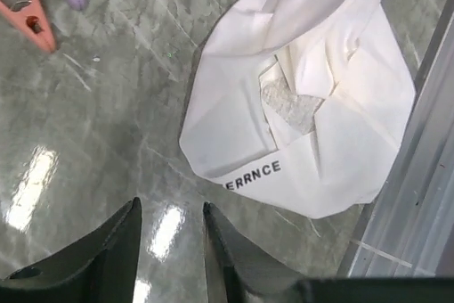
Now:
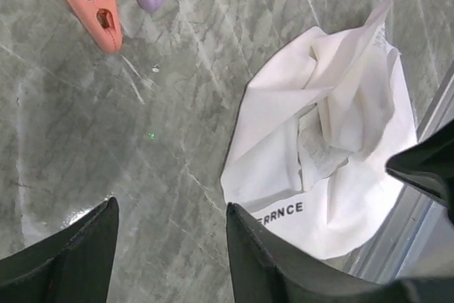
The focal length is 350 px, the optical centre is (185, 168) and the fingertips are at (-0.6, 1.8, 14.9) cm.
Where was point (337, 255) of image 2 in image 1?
[334, 213]
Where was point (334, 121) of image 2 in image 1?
[299, 72]
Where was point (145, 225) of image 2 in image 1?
[113, 200]
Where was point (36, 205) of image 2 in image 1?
[11, 191]
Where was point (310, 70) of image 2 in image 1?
[265, 26]
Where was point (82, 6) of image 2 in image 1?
[13, 19]
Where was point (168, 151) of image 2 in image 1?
[123, 130]
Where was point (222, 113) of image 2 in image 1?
[171, 86]
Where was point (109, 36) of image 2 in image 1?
[41, 38]
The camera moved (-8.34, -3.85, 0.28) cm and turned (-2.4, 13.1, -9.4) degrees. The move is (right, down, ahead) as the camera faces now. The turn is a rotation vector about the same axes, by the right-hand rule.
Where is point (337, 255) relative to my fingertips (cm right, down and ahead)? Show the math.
In image 1: (334, 213)
Lens distortion: small
Without the rotation = (334, 213) rotated by (2.4, -13.1, 9.4) degrees = (239, 212)
Parallax in x = 239 - 337 = -98 px
Pixels from centre = 239 - 185 = 54 px
Depth = (focal length * move right - pixels from centre * move ahead) / parallax = (350 * (-8.34) - 54 * 0.28) / (-98) = (-2919 - 15.12) / (-98) = -2934.12 / (-98) = 29.9 cm
Right of the camera ~ 13.2 cm
Down from the camera ~ 7.5 cm
From the fingertips = (right, down, depth) - fingertips = (13.2, 7.5, 29.9) - (-0.6, 1.8, 14.9) = (13.8, 5.7, 15.0) cm
Would the fingertips close on that exact spot? no
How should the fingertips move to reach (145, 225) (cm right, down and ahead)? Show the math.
In image 1: (113, 200)
Lens distortion: small
Without the rotation = (113, 200) rotated by (2.4, -13.1, 9.4) degrees = (21, 167)
Parallax in x = 21 - 145 = -124 px
Pixels from centre = 21 - 185 = -164 px
Depth = (focal length * move right - pixels from centre * move ahead) / parallax = (350 * (-8.34) - (-164) * 0.28) / (-124) = (-2919 - (-45.92)) / (-124) = -2873.08 / (-124) = 23.2 cm
Right of the camera = (x - centre x) * depth / focal length = (145 - 185) * 23.2 / 350 = -2.7 cm
Down from the camera = (y - centre y) * depth / focal length = (225 - 168) * 23.2 / 350 = 3.8 cm
From the fingertips = (right, down, depth) - fingertips = (-2.7, 3.8, 23.2) - (-0.6, 1.8, 14.9) = (-2.1, 2.0, 8.3) cm
Would the fingertips close on that exact spot? no
